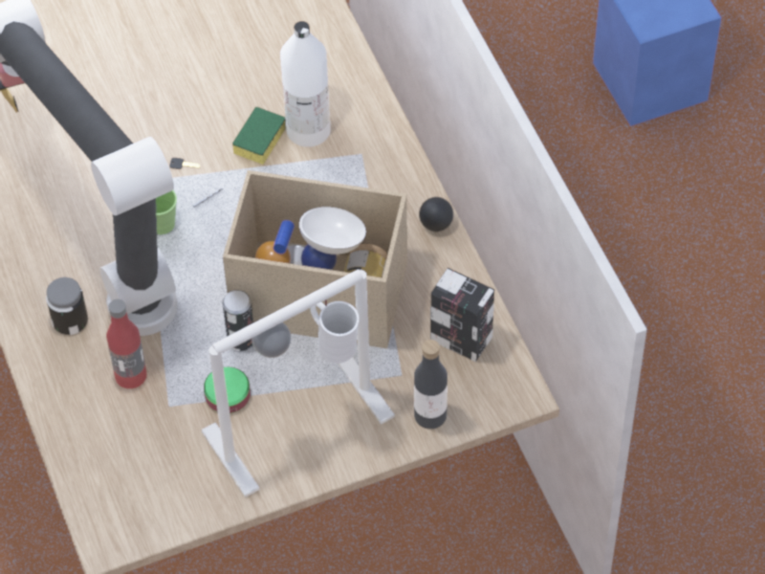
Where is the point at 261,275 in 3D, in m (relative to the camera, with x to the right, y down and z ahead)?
(-0.219, -0.020, 4.133)

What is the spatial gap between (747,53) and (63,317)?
7.416 feet

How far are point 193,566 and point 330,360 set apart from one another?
117.2cm

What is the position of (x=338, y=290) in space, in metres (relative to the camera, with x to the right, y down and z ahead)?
(-0.076, 0.006, 3.874)

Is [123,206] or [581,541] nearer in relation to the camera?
[123,206]

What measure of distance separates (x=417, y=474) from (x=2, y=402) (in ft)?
3.179

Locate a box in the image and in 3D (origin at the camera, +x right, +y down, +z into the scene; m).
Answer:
(462,314), at (0.145, 0.049, 4.128)

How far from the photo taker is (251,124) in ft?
14.808

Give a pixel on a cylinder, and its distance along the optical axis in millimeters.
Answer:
(283, 236), 4185 millimeters

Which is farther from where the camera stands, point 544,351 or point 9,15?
point 544,351

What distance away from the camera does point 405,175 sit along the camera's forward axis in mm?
4480

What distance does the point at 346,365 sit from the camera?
166.10 inches

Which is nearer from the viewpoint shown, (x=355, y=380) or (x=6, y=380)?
(x=355, y=380)

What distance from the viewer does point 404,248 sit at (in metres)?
4.270

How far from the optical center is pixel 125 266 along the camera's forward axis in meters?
4.104

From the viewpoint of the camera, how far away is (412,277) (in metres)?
4.343

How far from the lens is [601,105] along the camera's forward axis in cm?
568.5

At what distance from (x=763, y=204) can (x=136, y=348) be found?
6.464 feet

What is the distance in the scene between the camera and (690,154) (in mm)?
5595
